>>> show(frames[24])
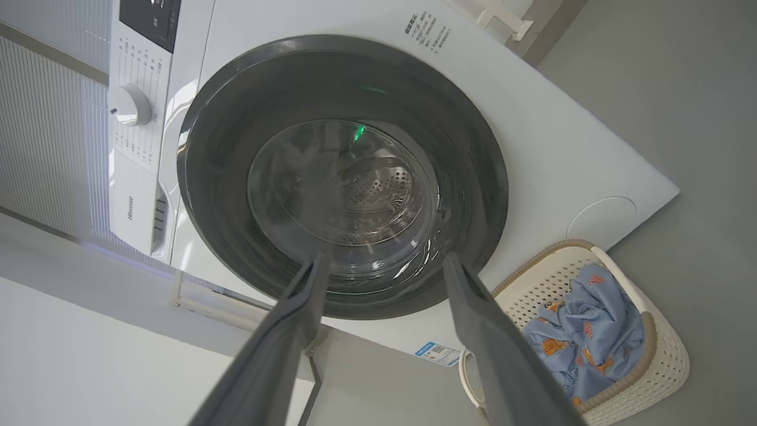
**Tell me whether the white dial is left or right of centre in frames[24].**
left

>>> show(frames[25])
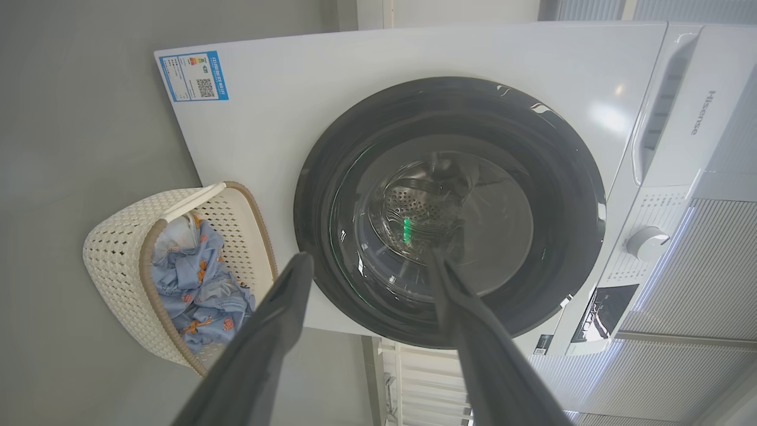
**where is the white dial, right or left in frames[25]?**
right

